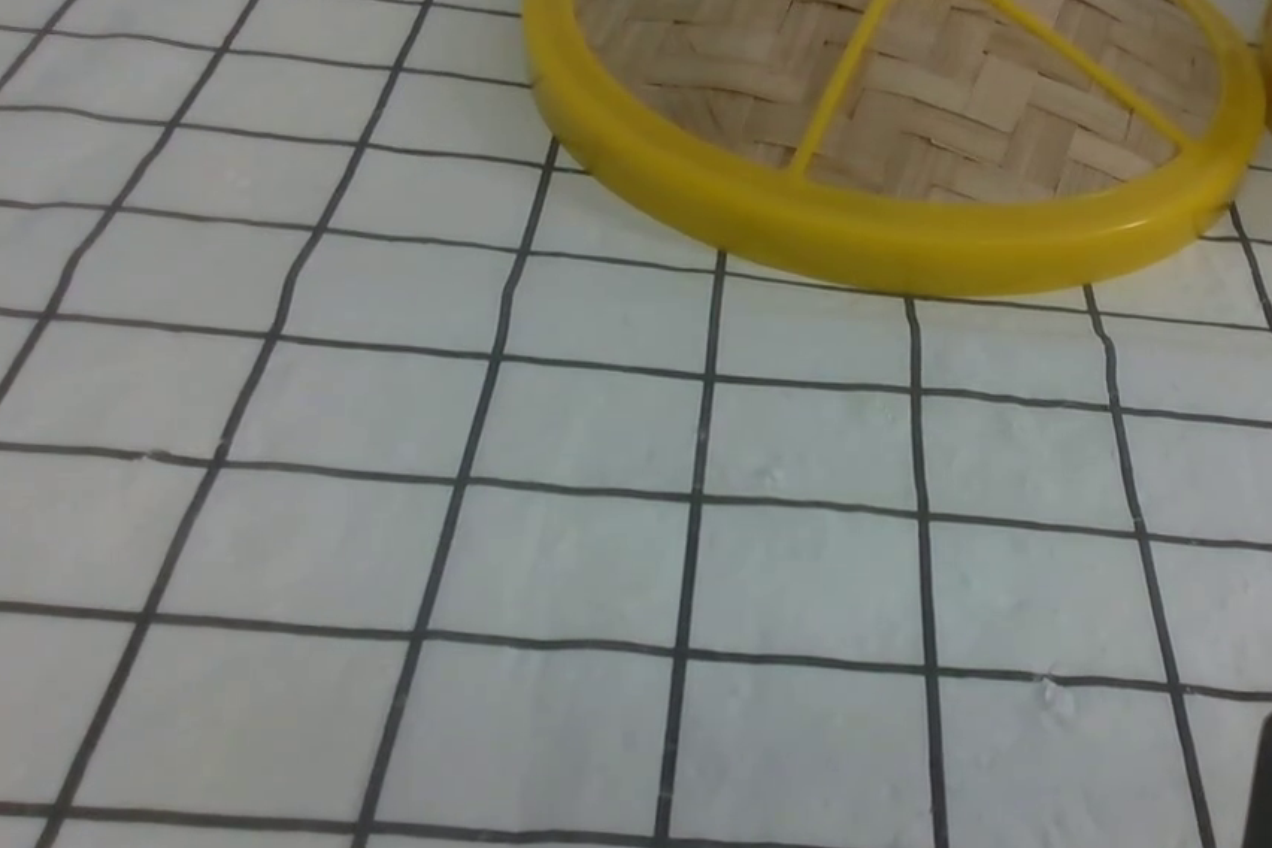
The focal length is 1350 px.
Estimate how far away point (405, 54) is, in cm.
38.8
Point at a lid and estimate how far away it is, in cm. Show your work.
Pixel: (896, 79)
Edges: (538, 106), (1263, 106)
Apparent size = 1263 - 538 = 725 px
Real size ~ 21.0 cm
Depth = focal length * real size / apparent size = 1350 * 21.0 / 725 = 39.1 cm
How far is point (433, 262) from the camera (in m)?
0.32
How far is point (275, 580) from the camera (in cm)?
25.2
